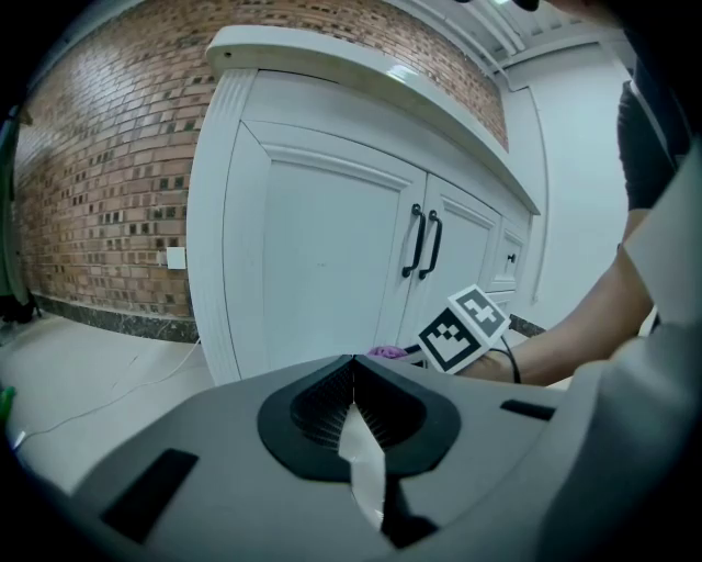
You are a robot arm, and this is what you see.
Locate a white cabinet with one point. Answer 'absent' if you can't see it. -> (318,263)
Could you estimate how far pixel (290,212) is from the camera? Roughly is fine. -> 193 millimeters
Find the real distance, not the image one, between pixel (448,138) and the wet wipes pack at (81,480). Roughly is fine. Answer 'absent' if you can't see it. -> absent
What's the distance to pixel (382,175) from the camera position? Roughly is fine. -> 217 millimeters
